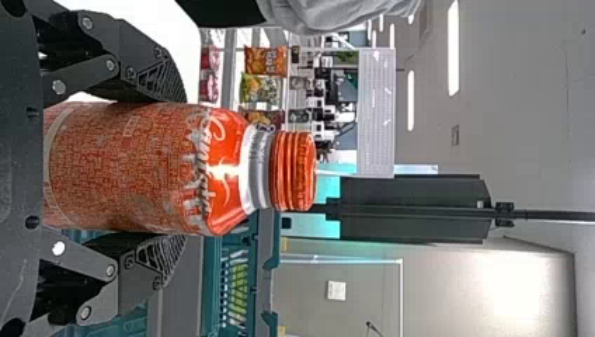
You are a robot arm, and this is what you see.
Give me the range from the camera to the surface at column 525, row 183. Answer in cm.

About 255 cm.

Give me the range from the camera to the surface at column 547, row 72. Answer in cm.

About 235 cm.

Give me the range from the camera to the surface at column 555, row 54. Answer in cm.

About 229 cm.

Give me the range from the camera to the surface at column 533, row 230. Answer in cm.

About 240 cm.

